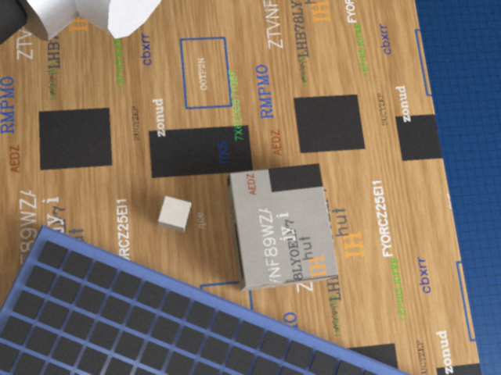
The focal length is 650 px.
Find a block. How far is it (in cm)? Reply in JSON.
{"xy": [174, 214], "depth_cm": 47.7}
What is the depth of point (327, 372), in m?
0.464
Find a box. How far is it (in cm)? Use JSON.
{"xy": [280, 226], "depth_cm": 46.7}
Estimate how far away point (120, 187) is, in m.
0.497
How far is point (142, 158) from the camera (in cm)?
50.5
